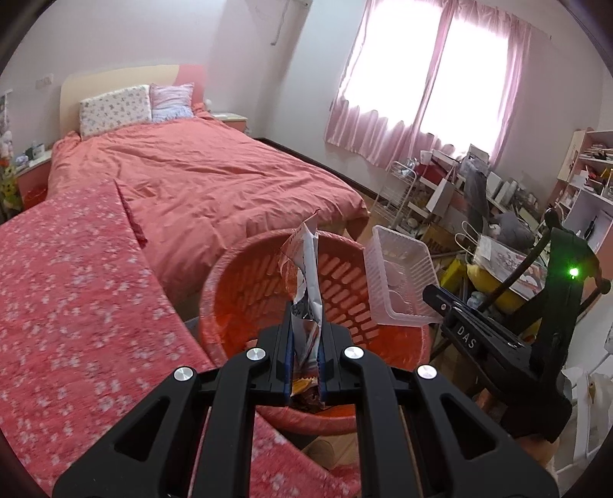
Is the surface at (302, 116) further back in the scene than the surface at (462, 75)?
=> Yes.
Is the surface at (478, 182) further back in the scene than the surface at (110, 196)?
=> Yes.
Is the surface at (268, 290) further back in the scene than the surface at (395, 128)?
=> No.
